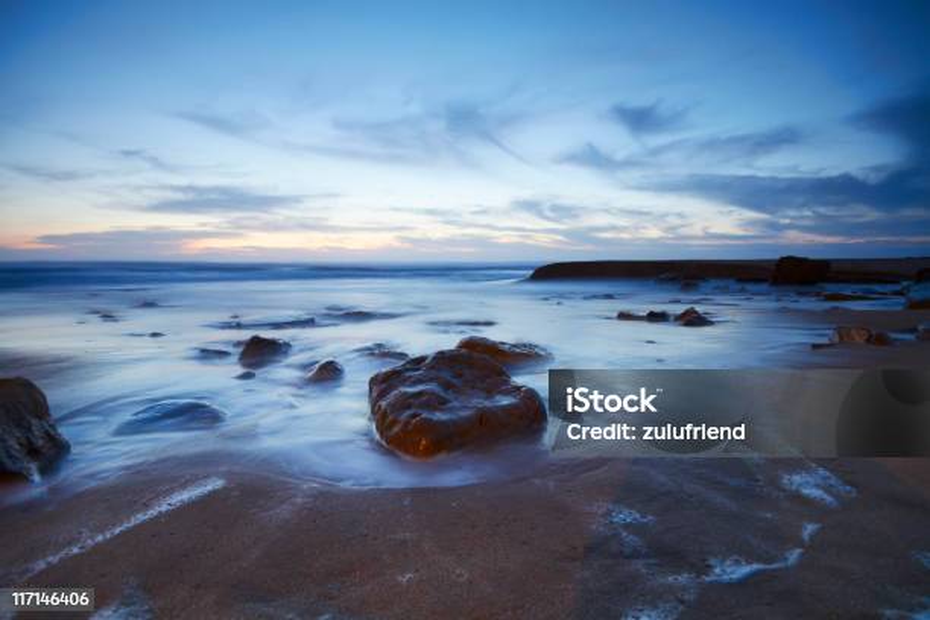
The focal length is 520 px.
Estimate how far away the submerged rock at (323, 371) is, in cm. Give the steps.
Opposite edges: (307, 376), (343, 371)
Physical span: about 32.0 cm
Span in the image = sqrt((343 - 307)^2 + (376 - 371)^2) = 36 px
Depth = focal length * physical span / span in the image = 520 * 32.0 / 36 = 462.2 cm
